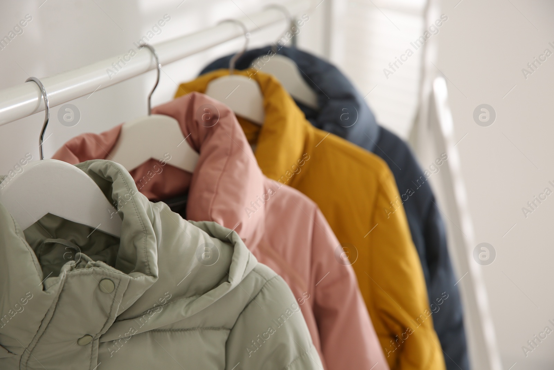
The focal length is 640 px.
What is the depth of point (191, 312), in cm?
66.3
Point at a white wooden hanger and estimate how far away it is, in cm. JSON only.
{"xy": [153, 138], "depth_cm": 81.1}
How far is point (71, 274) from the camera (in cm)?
59.7
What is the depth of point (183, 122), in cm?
82.6
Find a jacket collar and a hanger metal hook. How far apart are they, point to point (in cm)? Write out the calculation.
Jacket collar: pixel (212, 171), depth: about 77.9 cm
Hanger metal hook: pixel (45, 114), depth: about 64.2 cm
Difference across the image: about 16.3 cm
Depth difference = 77.9 - 64.2 = 13.7 cm
Distance = sqrt(difference across the image^2 + depth difference^2) = sqrt(16.3^2 + 13.7^2) = 21.3 cm
